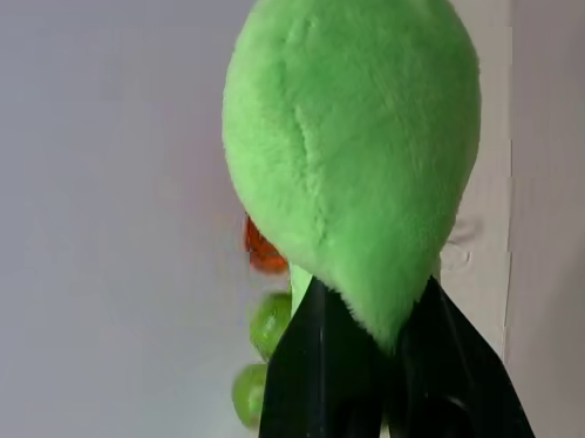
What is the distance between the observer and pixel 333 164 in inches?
2.47

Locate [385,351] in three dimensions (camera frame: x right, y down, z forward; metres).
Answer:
(0.013, 0.019, 0.063)

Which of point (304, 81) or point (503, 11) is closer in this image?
point (304, 81)

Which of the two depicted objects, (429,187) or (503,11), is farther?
(503,11)

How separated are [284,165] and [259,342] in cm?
45.9

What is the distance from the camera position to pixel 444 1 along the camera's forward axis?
7.2cm

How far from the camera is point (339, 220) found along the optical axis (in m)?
0.063

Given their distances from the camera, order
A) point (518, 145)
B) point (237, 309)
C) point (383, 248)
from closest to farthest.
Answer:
1. point (383, 248)
2. point (518, 145)
3. point (237, 309)

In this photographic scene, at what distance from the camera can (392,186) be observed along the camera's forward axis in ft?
0.203

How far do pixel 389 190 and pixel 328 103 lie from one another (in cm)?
1.5

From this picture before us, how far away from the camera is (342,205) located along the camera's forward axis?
6.2 centimetres

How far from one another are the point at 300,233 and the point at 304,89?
0.020 meters

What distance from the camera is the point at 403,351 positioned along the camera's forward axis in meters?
0.060

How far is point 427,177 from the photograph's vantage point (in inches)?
2.46

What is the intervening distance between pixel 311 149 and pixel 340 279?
0.72 inches

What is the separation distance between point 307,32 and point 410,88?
1.6 centimetres

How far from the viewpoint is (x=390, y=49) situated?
0.064 meters

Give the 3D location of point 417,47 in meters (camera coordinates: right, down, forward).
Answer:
(0.018, -0.024, 0.065)

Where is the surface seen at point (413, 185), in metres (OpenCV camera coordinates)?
(0.016, -0.005, 0.062)

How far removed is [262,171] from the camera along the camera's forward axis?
6.6 cm

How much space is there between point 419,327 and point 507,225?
11.30 inches

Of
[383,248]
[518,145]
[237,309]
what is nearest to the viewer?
[383,248]

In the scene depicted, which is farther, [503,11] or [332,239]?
[503,11]
